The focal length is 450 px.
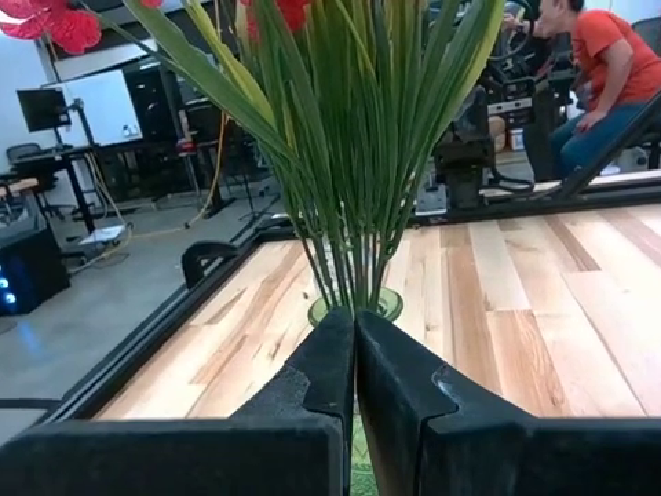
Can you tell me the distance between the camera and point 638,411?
12.50 inches

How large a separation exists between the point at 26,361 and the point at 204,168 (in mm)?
2834

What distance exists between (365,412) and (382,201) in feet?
0.244

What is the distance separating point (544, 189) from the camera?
0.771 meters

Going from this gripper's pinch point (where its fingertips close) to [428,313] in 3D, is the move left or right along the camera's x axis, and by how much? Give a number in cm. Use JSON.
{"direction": "right", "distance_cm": 10.1}

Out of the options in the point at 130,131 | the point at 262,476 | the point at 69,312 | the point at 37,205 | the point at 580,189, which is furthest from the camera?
the point at 130,131

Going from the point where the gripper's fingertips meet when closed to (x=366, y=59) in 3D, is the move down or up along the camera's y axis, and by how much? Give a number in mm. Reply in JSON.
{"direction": "up", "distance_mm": 76}

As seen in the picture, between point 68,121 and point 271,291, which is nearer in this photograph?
point 271,291

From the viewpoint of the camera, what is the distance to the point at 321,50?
0.135 metres

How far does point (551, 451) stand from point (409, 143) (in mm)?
120

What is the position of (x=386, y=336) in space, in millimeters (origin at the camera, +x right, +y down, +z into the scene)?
(11, 17, 88)

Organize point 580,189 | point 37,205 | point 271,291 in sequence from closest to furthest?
point 271,291 < point 580,189 < point 37,205

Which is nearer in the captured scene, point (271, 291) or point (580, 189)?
point (271, 291)

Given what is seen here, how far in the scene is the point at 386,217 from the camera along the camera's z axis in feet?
0.487

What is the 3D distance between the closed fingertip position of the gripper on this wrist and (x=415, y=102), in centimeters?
7.7

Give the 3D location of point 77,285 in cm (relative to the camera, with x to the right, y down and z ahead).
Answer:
(-191.6, 28.7, 327.6)

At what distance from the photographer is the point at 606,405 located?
0.328 m

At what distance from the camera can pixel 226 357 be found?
18.58 inches

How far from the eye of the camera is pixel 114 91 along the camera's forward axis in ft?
15.638

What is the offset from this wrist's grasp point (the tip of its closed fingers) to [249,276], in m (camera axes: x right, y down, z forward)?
(-0.130, 0.023, 0.572)

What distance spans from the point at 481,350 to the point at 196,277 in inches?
19.29

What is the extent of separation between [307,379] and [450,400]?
0.021 meters

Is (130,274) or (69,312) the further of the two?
(130,274)

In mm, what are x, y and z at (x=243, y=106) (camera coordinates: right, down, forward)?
(-27, -44, 138)

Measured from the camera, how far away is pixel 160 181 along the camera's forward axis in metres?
5.131

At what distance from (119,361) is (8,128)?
4576 millimetres

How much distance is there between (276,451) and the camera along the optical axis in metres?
0.035
